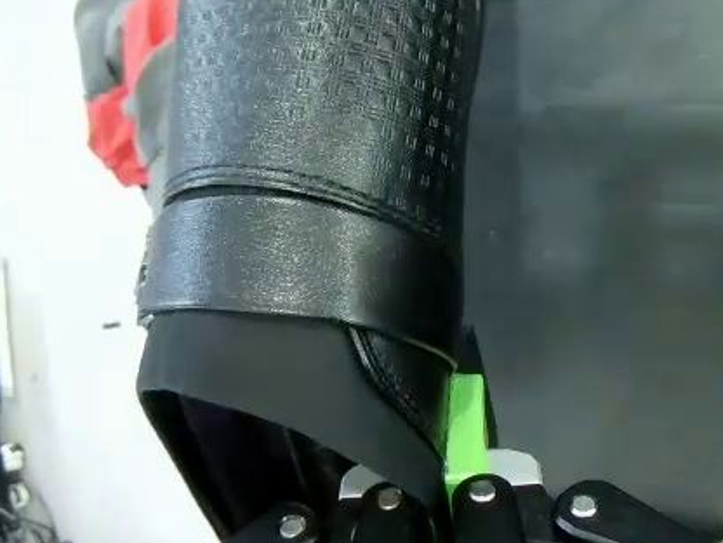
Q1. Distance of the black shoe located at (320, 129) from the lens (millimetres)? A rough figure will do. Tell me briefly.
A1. Roughly 110mm from the viewpoint.

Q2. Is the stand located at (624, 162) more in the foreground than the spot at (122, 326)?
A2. Yes.

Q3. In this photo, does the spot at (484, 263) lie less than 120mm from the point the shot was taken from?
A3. No.

